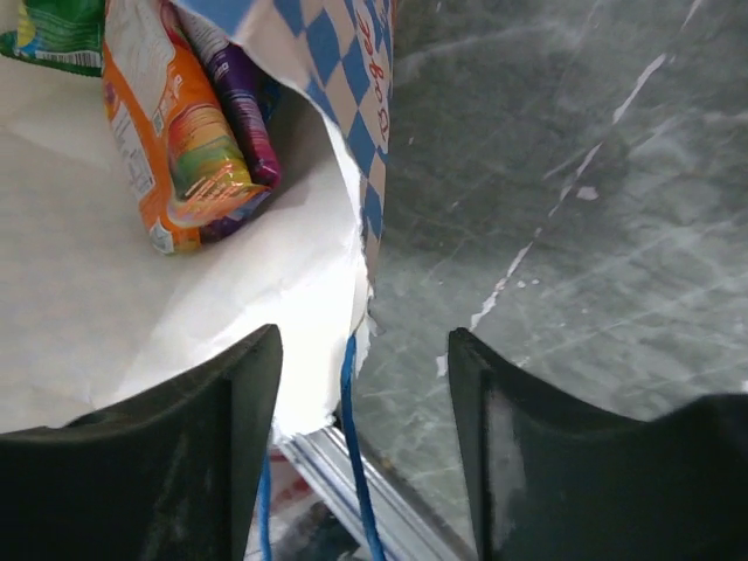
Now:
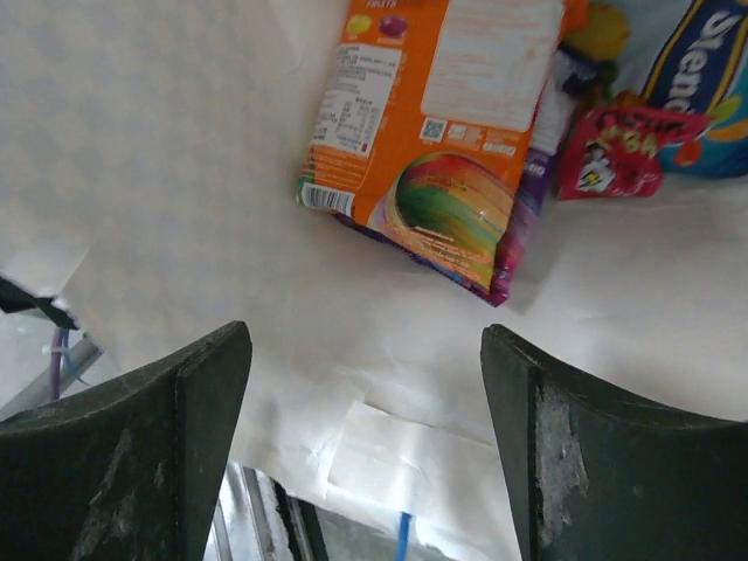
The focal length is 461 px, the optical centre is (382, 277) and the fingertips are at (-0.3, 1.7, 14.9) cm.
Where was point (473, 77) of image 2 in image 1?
[139, 65]
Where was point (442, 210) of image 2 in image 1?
[194, 166]
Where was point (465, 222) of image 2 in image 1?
[207, 156]
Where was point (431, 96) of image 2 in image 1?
[144, 106]
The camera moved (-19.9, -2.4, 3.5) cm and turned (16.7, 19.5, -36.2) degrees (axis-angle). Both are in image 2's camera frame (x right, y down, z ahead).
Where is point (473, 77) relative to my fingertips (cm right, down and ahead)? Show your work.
Same point in image 1: (139, 65)
Lens distortion: small
Without the rotation = (139, 65) rotated by (-16.7, -19.5, 36.2) degrees = (116, 27)
Shift in x = 116 - 473 = -357 px
Pixels from centre = 116 - 382 = -266 px
Depth = (focal length * move right - pixels from centre * move ahead) / shift = (461 * (-19.9) - (-266) * 3.5) / (-357) = (-9173.9 - (-931)) / (-357) = -8242.9 / (-357) = 23.1 cm
Right of the camera = (x - centre x) * depth / focal length = (473 - 382) * 23.1 / 461 = 4.6 cm
Down from the camera = (y - centre y) * depth / focal length = (77 - 277) * 23.1 / 461 = -10.0 cm
From the fingertips = (right, down, depth) - fingertips = (4.6, -10.0, 23.1) - (-0.3, 1.7, 14.9) = (4.9, -11.7, 8.2) cm
Would the fingertips close on that exact spot? no
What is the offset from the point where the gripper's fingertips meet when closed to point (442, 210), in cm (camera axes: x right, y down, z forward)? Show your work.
Same point in image 1: (194, 166)
Lens distortion: small
Without the rotation = (194, 166) rotated by (-16.7, -19.5, 36.2) degrees = (87, 136)
Shift in x = 87 - 442 = -355 px
Pixels from centre = 87 - 382 = -295 px
Depth = (focal length * move right - pixels from centre * move ahead) / shift = (461 * (-19.9) - (-295) * 3.5) / (-355) = (-9173.9 - (-1032.5)) / (-355) = -8141.4 / (-355) = 22.9 cm
Right of the camera = (x - centre x) * depth / focal length = (442 - 382) * 22.9 / 461 = 3.0 cm
Down from the camera = (y - centre y) * depth / focal length = (210 - 277) * 22.9 / 461 = -3.3 cm
From the fingertips = (right, down, depth) - fingertips = (3.0, -3.3, 22.9) - (-0.3, 1.7, 14.9) = (3.3, -5.0, 8.0) cm
Would the fingertips close on that exact spot? no
